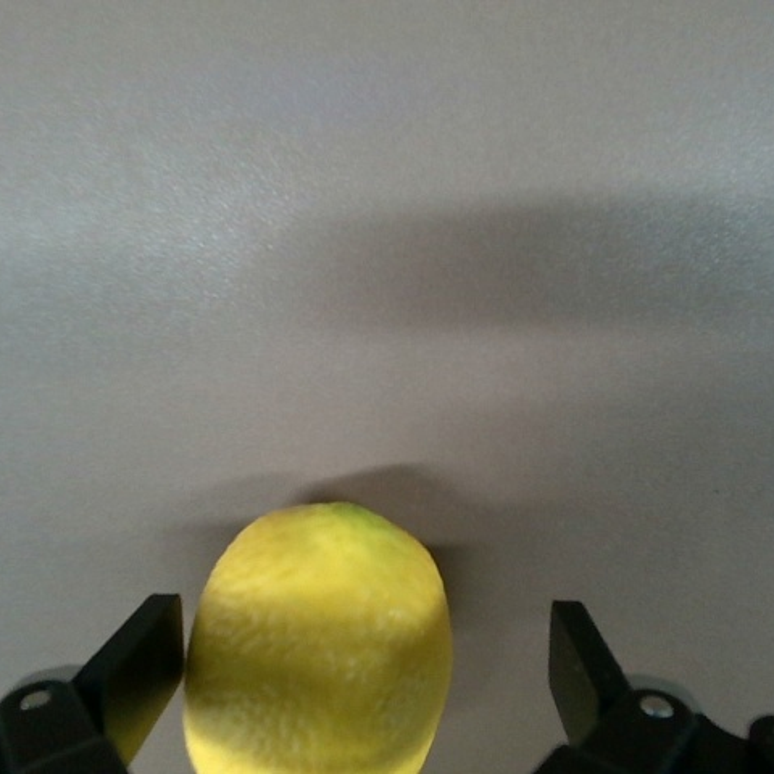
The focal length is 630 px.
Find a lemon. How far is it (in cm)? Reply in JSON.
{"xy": [316, 642], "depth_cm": 12.3}
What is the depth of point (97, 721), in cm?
11.1
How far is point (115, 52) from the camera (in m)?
0.150
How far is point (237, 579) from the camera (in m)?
0.135
